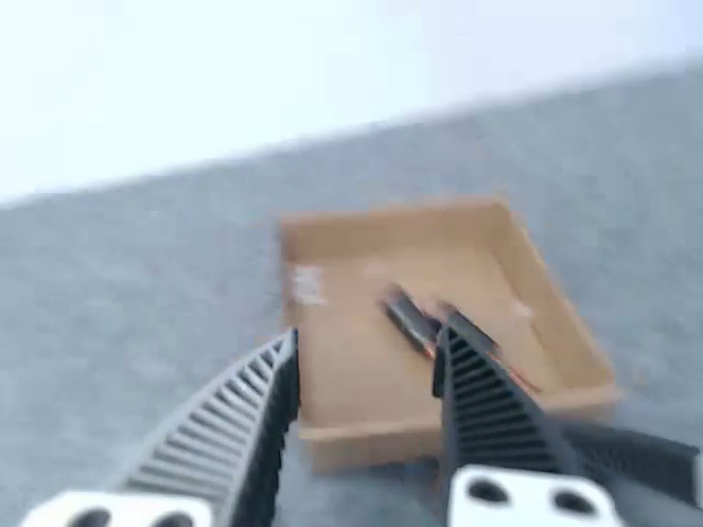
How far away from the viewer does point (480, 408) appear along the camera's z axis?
0.088m

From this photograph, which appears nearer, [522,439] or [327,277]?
[522,439]

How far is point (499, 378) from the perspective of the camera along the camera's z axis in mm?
95

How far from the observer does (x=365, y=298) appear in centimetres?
33.0

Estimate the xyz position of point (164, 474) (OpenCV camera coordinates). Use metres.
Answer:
(-0.029, 0.034, 0.080)

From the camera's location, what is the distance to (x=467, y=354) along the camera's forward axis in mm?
107

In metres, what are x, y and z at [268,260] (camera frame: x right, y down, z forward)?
(-0.055, 0.001, 0.362)

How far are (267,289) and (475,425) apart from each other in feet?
0.889

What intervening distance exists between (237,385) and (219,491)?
2.6cm

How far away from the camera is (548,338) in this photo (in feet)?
0.982

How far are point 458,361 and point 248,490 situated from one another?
0.049 meters

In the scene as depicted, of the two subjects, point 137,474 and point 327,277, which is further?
point 327,277

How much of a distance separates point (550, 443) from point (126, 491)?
0.215 feet

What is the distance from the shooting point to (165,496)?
0.243 feet

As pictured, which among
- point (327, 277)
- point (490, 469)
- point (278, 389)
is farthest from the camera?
point (327, 277)

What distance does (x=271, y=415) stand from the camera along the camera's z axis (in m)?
0.099

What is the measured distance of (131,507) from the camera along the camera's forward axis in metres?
0.069
